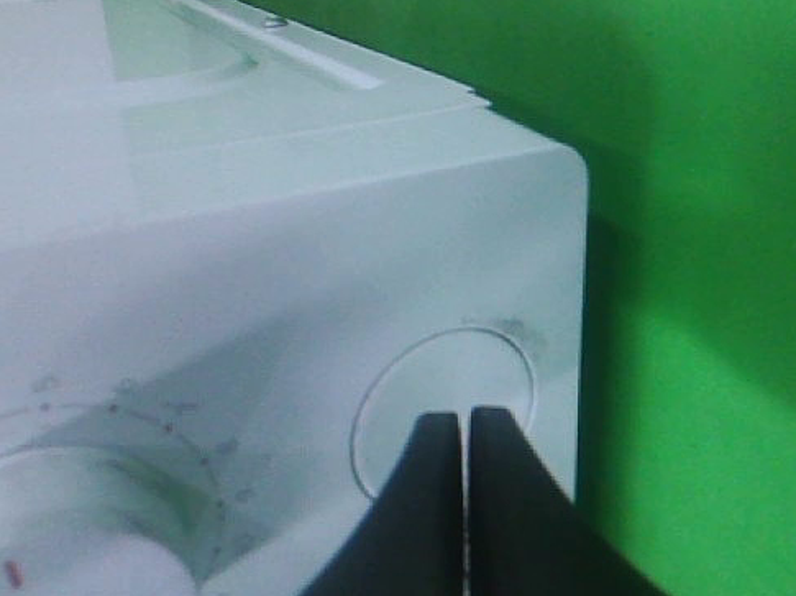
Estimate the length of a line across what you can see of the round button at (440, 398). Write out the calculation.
True size ≈ 3.4 cm
Edges: (351, 440), (526, 358)
Apparent size = sqrt((526 - 351)^2 + (440 - 358)^2) = 193 px
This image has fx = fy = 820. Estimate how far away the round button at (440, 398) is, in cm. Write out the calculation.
Depth = focal length * true size / apparent size = 820 * 3.4 / 193 = 14.4 cm
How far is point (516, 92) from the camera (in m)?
0.18
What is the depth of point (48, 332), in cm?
10.6
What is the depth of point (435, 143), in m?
0.14
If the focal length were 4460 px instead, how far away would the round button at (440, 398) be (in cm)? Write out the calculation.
Depth = focal length * true size / apparent size = 4460 * 3.4 / 193 = 78.6 cm
